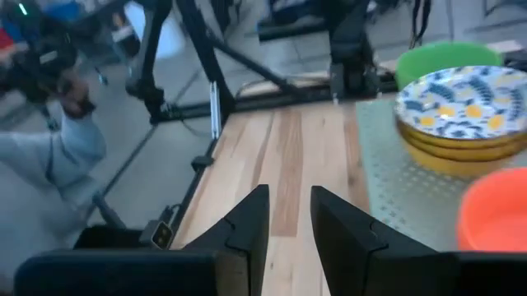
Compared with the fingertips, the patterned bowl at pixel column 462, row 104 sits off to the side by 22 centimeters right.
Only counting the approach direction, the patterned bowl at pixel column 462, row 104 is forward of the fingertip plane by 20 centimeters.
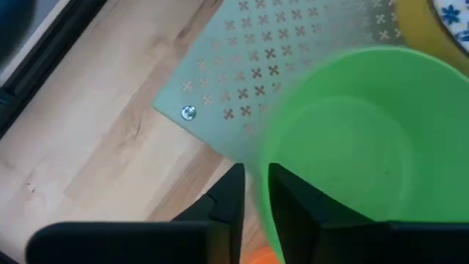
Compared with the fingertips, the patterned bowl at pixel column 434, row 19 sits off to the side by 10 centimeters right.
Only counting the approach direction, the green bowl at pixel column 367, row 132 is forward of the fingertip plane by 3 centimeters.
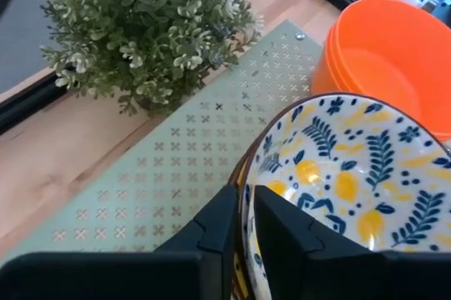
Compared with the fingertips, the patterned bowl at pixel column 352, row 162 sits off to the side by 6 centimeters right.
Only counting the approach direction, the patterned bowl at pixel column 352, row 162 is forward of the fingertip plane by 5 centimeters.
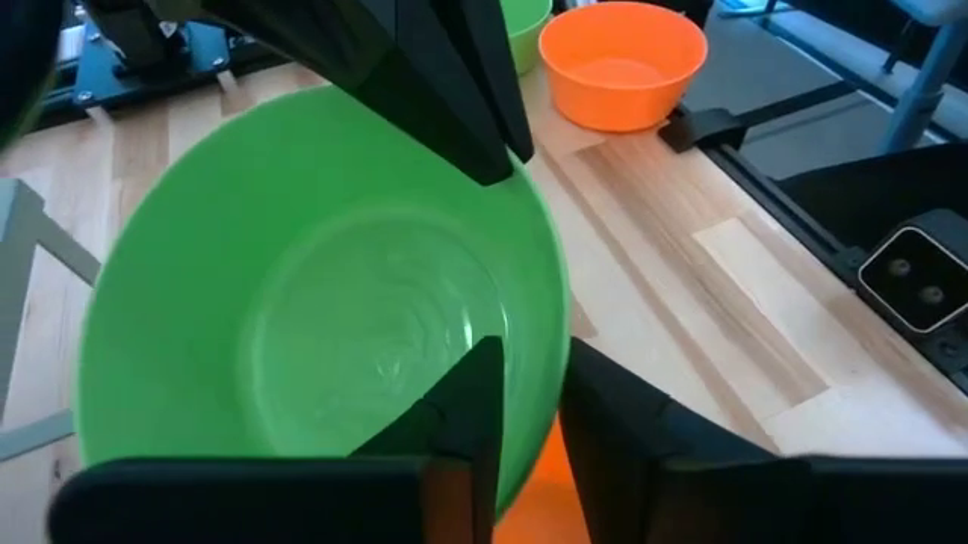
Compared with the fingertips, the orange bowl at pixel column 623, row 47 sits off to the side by 10 centimeters right.
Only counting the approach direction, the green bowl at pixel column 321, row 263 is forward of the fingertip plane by 5 centimeters.
